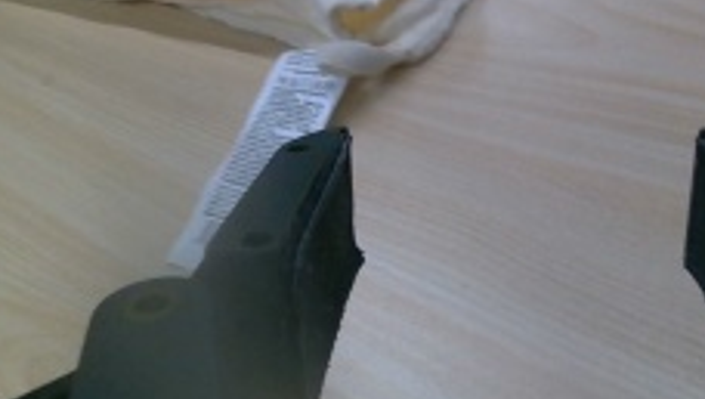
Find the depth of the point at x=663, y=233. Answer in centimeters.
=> ~16.2 cm.
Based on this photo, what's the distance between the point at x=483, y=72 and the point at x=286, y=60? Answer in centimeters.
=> ~7.2 cm.
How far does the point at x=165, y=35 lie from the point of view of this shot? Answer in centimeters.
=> ~29.3 cm.
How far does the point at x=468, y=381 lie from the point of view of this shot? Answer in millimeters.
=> ~158 mm.
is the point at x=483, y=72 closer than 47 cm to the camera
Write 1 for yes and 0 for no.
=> 1
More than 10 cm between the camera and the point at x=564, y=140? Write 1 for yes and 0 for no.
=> 1
